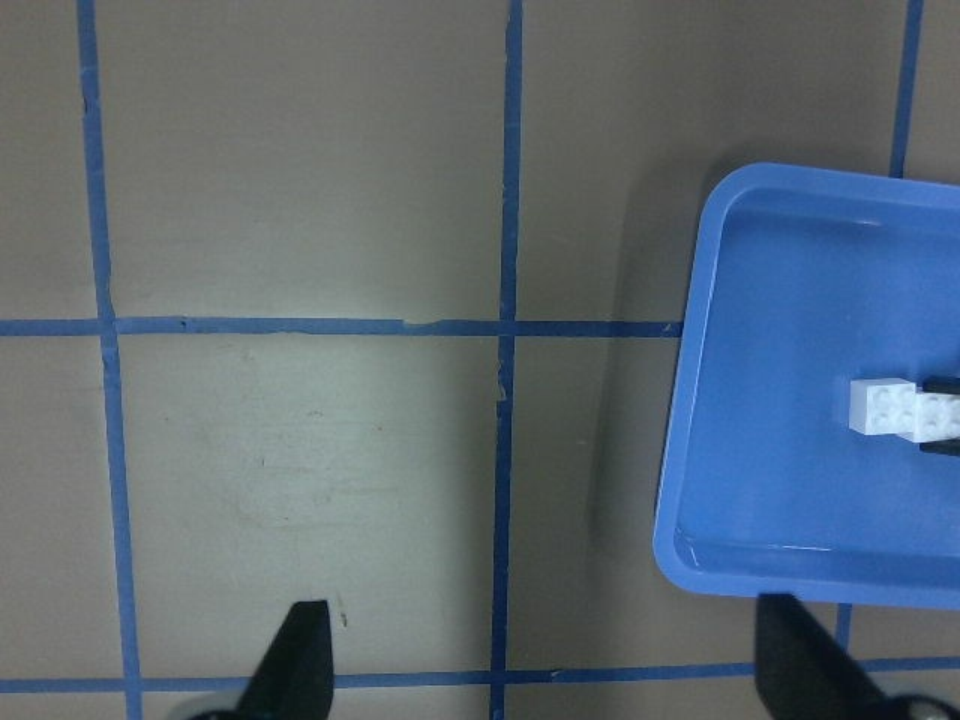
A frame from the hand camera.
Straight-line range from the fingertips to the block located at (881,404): 363 mm.
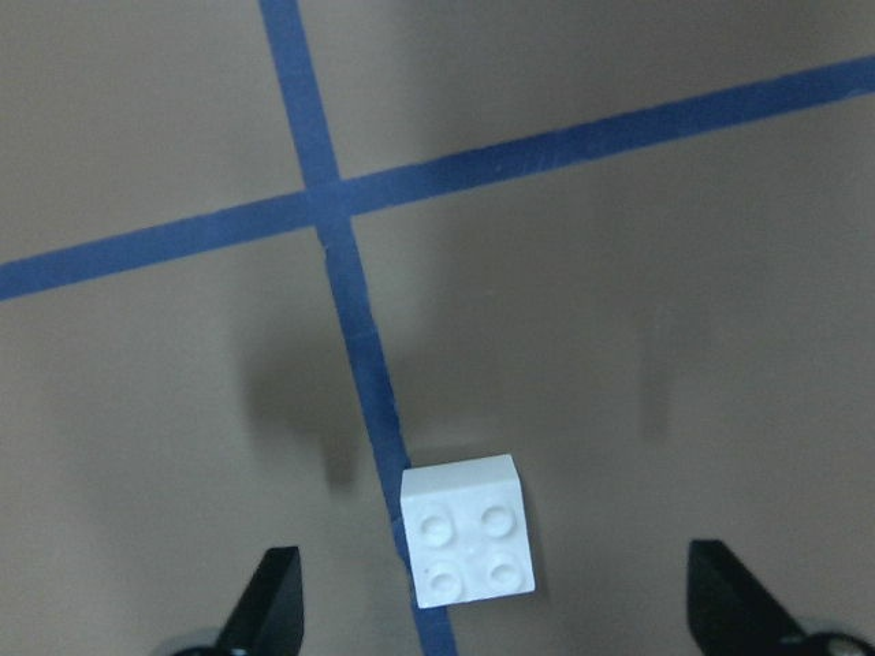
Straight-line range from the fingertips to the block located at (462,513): 14 mm.
